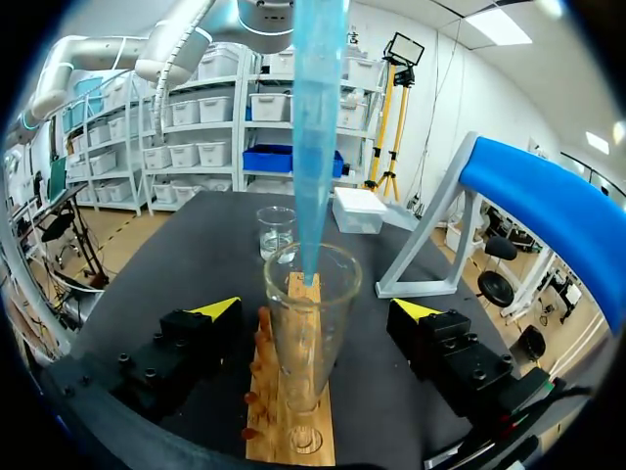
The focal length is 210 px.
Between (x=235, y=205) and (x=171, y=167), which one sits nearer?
(x=235, y=205)

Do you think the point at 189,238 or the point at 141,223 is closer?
the point at 189,238

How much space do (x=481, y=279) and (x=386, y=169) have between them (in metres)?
1.608

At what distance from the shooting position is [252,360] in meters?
0.195

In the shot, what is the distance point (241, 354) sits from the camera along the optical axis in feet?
0.651

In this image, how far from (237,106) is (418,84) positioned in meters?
1.951

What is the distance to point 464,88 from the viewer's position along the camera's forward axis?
1.688m

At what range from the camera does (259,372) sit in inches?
6.51

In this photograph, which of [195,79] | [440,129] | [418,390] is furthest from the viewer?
[440,129]

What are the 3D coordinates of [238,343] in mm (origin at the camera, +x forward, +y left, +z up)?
(211, 97, -140)

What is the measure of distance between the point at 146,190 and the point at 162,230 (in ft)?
6.808

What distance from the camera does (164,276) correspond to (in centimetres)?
27.7

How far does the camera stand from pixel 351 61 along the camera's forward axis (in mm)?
1247

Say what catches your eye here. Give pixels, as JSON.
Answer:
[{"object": "clear glass test tube", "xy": [297, 363]}]

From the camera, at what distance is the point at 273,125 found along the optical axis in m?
1.478

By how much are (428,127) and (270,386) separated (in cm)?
264.9

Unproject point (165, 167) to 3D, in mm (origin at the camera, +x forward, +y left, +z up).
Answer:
(1607, 1529, 614)

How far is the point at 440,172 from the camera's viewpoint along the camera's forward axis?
7.460ft
